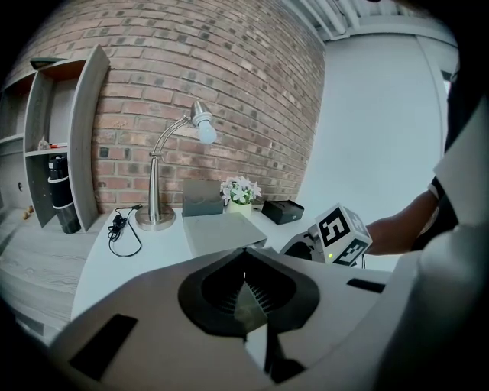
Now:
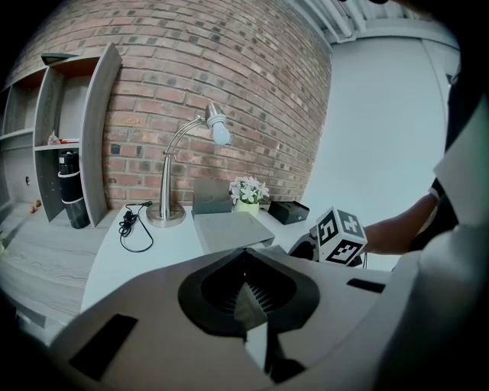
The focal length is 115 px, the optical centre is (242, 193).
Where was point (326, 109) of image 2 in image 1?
[320, 107]
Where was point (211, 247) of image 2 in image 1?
[200, 250]
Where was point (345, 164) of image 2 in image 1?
[340, 162]
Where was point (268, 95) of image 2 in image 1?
[259, 93]
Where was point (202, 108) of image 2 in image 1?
[189, 107]
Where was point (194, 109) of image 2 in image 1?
[182, 109]
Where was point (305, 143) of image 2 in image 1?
[298, 142]
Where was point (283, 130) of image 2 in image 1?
[276, 128]
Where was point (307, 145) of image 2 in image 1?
[301, 143]
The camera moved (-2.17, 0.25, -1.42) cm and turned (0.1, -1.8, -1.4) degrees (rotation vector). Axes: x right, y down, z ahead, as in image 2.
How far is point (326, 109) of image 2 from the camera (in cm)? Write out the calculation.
Match in image 1: (320, 107)
Lens distortion: too large to triangulate
Estimated depth ≈ 80.4 cm
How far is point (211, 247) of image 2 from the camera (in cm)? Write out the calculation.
Match in image 1: (200, 250)
Lens distortion: too large to triangulate
Estimated depth ≈ 27.8 cm
